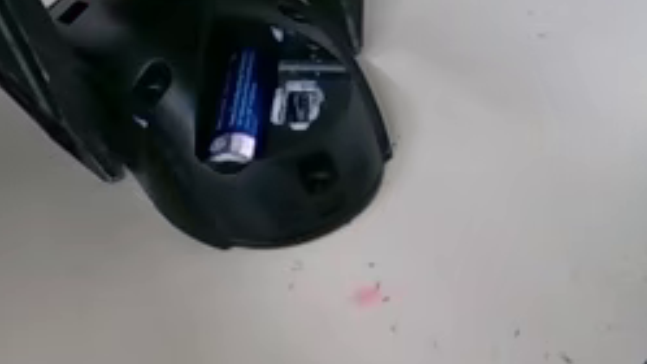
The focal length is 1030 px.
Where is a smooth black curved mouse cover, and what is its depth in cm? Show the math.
Position in the image: (242, 115)
Opposite edges: (110, 148), (340, 33)
Apparent span = sqrt((340 - 110)^2 + (148 - 33)^2) = 257 px
True span ≈ 6.2 cm
Depth = focal length * true span / apparent span = 1030 * 6.2 / 257 = 24.8 cm
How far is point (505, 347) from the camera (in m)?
0.211
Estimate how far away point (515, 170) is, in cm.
24.3
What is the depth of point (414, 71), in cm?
26.8
